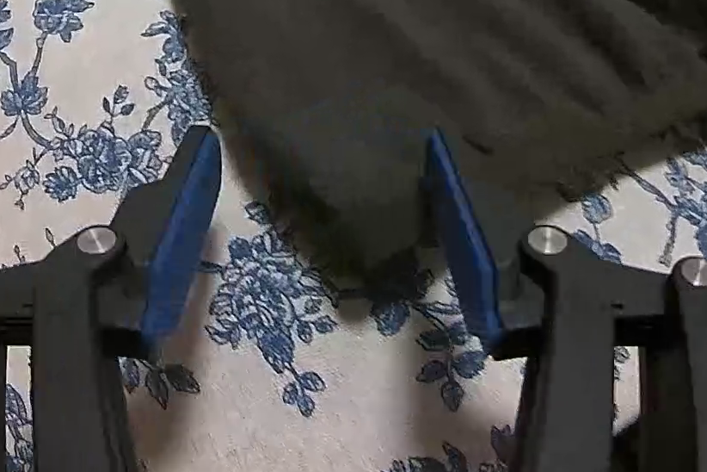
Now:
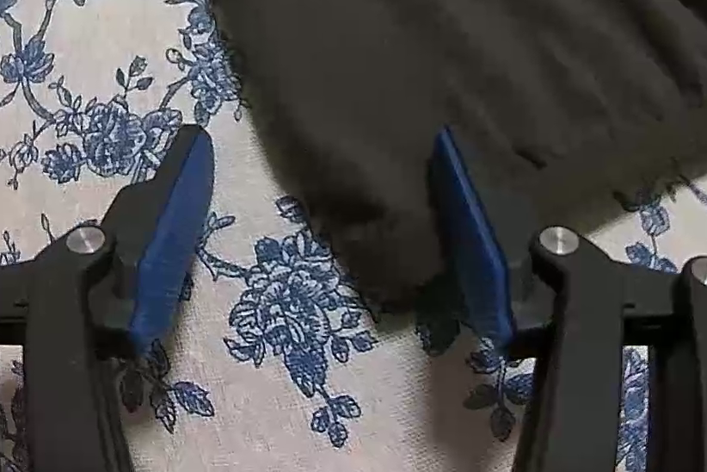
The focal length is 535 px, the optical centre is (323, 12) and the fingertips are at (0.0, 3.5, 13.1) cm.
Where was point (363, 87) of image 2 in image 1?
[316, 103]
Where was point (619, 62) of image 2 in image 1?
[558, 64]
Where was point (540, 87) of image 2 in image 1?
[483, 84]
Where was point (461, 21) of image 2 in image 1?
[404, 37]
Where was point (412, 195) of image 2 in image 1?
[376, 196]
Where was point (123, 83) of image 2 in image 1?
[109, 111]
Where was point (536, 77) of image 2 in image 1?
[478, 75]
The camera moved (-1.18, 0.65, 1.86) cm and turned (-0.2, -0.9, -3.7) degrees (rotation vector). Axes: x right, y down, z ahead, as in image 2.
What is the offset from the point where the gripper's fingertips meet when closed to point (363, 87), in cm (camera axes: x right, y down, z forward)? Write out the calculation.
Match in image 1: (316, 103)
Lens distortion: small
With the camera's turn undone = (316, 103) rotated by (0.2, 0.9, 3.7) degrees = (319, 101)
Shift in x = 319 - 363 = -44 px
Pixels from centre = 319 - 323 = -4 px
Depth = (focal length * move right - pixels from centre * move ahead) / shift = (535 * (-1.18) - (-4) * 1.86) / (-44) = (-631.3 - (-7.44)) / (-44) = -623.86 / (-44) = 14.2 cm
Right of the camera = (x - centre x) * depth / focal length = (363 - 323) * 14.2 / 535 = 1.1 cm
Down from the camera = (y - centre y) * depth / focal length = (87 - 12) * 14.2 / 535 = 2.0 cm
Offset = (right, down, depth) - fingertips = (1.1, 2.0, 14.2) - (0.0, 3.5, 13.1) = (1.1, -1.5, 1.1) cm
Is that point where the fingertips would close? maybe
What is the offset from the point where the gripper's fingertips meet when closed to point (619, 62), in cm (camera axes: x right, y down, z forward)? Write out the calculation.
Match in image 1: (558, 64)
Lens distortion: too large to triangulate
Depth by eye ~ 15.1 cm
Right of the camera ~ 9.4 cm
Down from the camera ~ 1.6 cm
Offset = (right, down, depth) - fingertips = (9.4, 1.6, 15.1) - (0.0, 3.5, 13.1) = (9.4, -1.9, 2.0) cm
Is that point where the fingertips would close? no
